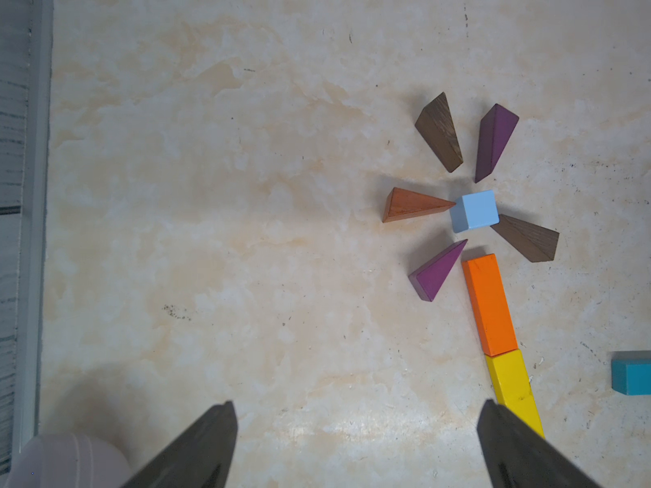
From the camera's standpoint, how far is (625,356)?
248 millimetres

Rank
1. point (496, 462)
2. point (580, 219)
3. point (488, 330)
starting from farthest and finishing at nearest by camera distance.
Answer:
point (580, 219)
point (488, 330)
point (496, 462)

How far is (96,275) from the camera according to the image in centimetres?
26.7

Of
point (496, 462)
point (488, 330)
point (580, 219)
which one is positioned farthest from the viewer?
point (580, 219)

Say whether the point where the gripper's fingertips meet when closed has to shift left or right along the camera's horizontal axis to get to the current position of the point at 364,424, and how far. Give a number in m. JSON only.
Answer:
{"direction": "right", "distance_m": 0.028}

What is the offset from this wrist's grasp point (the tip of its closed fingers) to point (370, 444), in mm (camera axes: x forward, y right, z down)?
(155, 34, 122)

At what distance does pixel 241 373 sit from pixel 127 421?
4.16 inches

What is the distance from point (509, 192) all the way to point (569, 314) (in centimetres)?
13.0

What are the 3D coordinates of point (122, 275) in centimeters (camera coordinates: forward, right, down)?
(26.6, -18.3, 2.8)

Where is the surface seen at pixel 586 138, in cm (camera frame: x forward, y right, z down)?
(27.0, 27.6, -10.4)

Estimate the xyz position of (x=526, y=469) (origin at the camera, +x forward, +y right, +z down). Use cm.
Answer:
(6.3, 5.2, 5.4)

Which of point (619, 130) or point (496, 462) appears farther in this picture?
point (619, 130)

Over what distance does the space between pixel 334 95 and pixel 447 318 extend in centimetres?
23.3

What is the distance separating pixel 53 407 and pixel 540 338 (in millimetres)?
458

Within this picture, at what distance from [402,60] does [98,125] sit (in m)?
0.296

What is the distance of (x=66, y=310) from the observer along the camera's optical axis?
265 millimetres

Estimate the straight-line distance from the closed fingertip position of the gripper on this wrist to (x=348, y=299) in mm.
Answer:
168

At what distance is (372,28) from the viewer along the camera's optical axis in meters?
0.283

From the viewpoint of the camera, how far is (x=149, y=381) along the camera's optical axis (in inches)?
10.12

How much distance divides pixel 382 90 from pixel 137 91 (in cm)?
23.3

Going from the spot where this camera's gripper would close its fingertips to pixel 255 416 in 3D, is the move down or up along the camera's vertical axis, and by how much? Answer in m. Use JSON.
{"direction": "down", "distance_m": 0.094}

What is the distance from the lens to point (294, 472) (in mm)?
246

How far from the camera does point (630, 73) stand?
0.902ft

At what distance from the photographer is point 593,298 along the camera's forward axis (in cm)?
25.4

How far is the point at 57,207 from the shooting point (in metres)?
0.273

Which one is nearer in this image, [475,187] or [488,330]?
[488,330]
